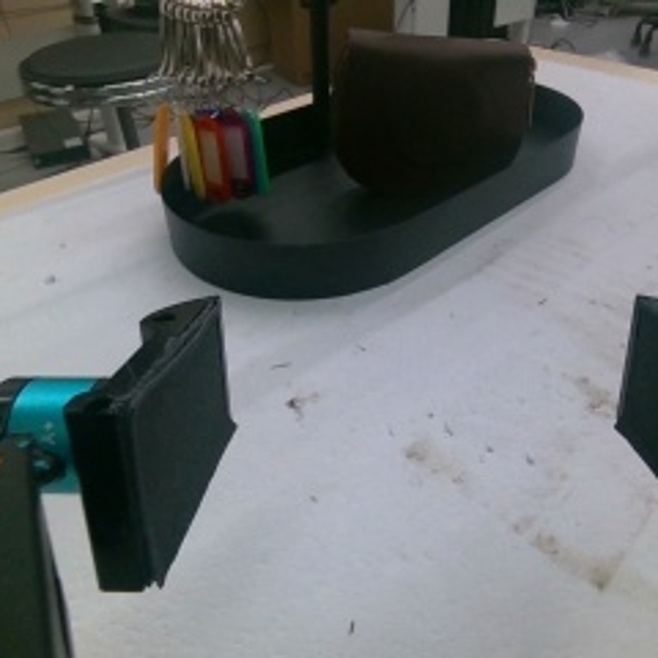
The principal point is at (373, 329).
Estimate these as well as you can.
In cm, what is the displacement from the camera's optical center to the brown zip pouch? Use the axes x right, y down, z forward. 3.1, -12.5, 31.4
